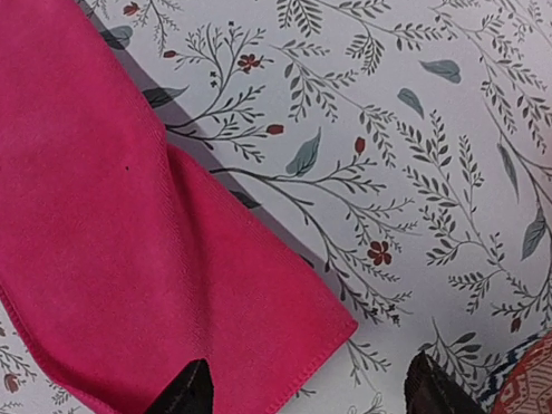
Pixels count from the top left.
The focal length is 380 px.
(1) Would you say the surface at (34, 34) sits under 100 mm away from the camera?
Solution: no
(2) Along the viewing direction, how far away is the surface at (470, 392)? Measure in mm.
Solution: 194
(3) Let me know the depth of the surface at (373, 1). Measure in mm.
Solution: 236
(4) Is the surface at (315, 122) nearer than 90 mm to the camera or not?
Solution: no
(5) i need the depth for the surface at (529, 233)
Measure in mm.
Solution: 213
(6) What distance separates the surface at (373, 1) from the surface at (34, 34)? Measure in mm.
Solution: 247
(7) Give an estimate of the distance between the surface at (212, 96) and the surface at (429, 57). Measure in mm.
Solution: 148
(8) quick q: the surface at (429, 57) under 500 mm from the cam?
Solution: yes
